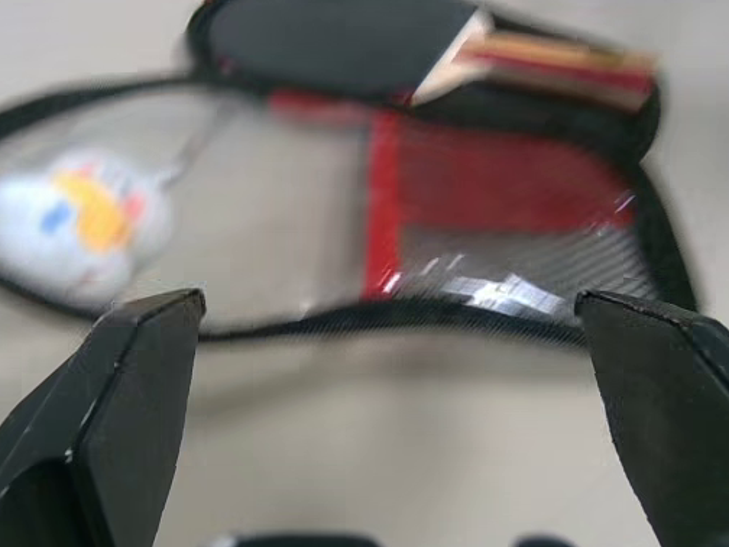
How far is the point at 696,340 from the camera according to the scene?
75mm

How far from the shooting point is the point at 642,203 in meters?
0.235

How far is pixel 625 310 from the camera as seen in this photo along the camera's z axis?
0.092 m

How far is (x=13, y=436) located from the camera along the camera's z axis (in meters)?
0.060

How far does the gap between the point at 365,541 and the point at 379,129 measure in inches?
8.82

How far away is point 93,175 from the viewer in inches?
8.23

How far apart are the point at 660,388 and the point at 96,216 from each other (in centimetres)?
18.8

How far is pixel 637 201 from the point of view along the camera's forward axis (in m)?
0.236

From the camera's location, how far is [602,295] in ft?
0.330

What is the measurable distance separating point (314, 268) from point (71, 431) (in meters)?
0.158

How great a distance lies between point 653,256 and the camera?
216mm

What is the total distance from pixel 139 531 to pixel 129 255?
0.523 feet

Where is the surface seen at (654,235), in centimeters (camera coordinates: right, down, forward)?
(11.2, -1.5, 22.4)

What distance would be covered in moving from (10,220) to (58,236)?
17 mm

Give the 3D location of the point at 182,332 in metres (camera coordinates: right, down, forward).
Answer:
(-0.029, 0.009, 0.091)

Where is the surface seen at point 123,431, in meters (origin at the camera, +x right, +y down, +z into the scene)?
(-0.028, 0.019, 0.066)

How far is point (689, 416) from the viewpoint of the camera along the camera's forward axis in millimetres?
74
